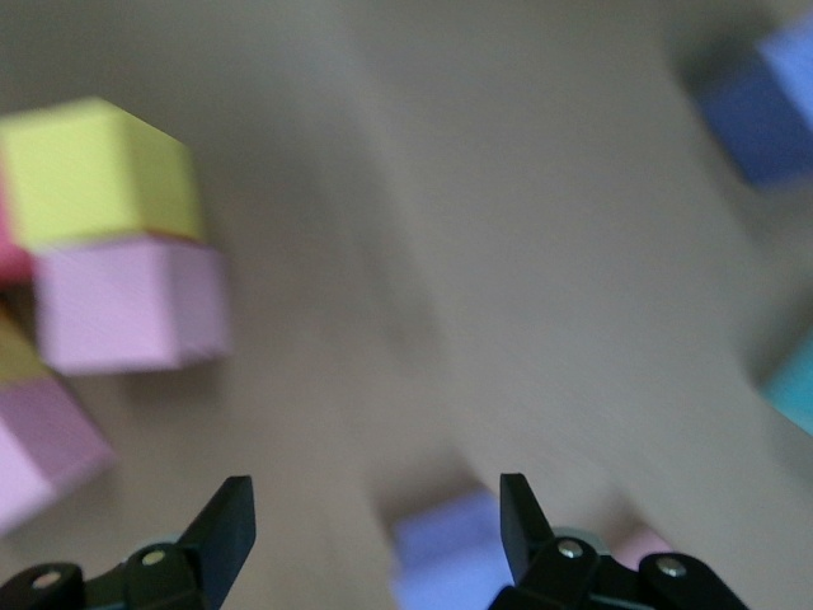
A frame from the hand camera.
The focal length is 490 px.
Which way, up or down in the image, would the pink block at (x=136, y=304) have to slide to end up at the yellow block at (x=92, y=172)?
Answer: up
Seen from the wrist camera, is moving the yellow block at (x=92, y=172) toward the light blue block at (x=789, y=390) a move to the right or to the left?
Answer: right
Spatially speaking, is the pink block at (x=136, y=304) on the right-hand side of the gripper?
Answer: no
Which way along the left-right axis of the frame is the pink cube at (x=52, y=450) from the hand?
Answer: left
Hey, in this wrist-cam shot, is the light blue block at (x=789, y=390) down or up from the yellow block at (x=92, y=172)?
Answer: down
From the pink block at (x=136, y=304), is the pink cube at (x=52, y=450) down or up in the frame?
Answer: down
